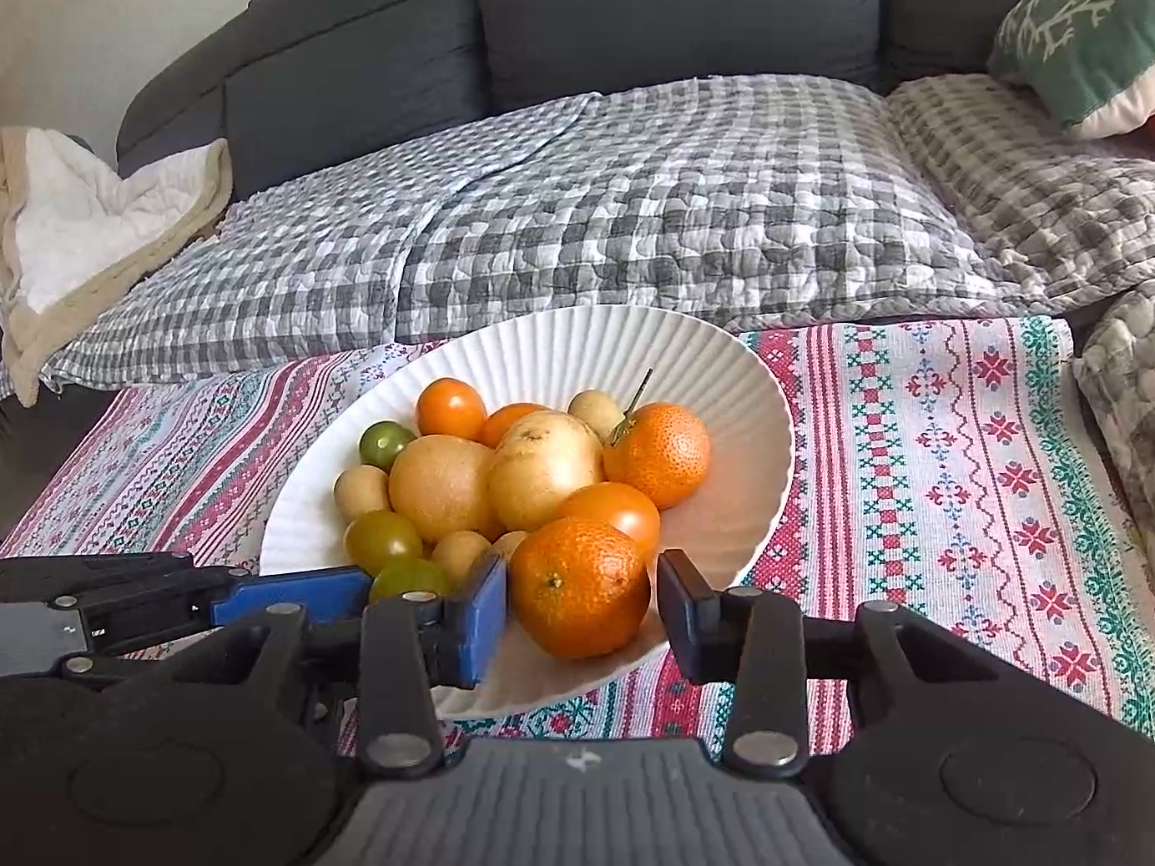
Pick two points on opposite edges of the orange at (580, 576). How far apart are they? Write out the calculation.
Real span ≈ 3.7 cm
Edge pixels: (580, 519), (580, 657)
Span in the image = 657 − 519 = 138 px
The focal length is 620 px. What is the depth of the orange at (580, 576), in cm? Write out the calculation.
Depth = focal length × real span ÷ span in the image = 620 × 3.7 ÷ 138 = 16.6 cm
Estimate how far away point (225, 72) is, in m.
0.960
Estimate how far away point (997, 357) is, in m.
0.218
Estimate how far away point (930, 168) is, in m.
0.426
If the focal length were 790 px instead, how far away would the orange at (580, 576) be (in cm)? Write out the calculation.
Depth = focal length × real span ÷ span in the image = 790 × 3.7 ÷ 138 = 21.2 cm
